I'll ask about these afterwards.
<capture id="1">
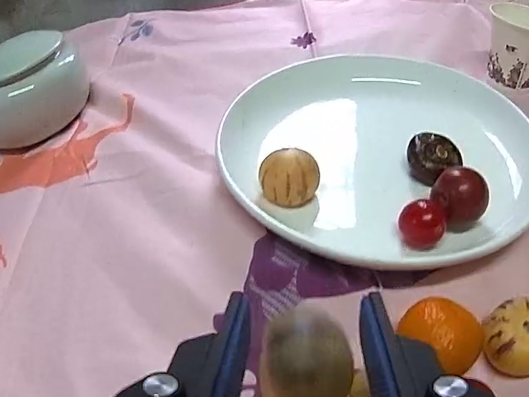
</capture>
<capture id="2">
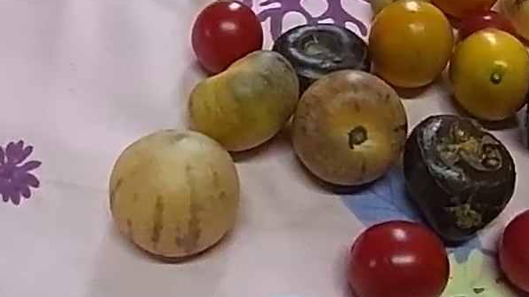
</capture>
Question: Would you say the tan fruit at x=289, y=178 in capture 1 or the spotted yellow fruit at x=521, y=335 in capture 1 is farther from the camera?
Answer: The tan fruit.

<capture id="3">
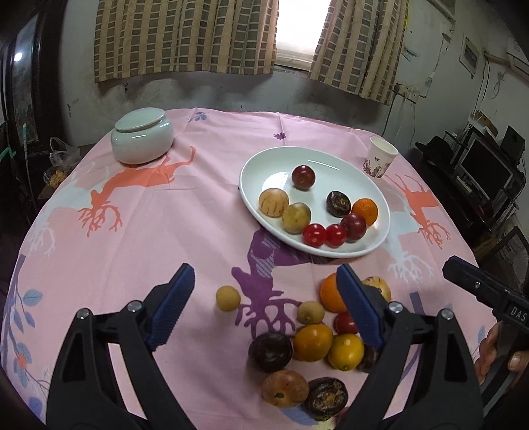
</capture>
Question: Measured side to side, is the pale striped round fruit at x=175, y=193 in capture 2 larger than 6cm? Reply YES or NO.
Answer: NO.

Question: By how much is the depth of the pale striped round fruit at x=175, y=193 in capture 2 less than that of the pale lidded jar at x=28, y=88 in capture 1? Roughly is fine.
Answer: 18cm.

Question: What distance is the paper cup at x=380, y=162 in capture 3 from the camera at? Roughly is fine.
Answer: 38cm.

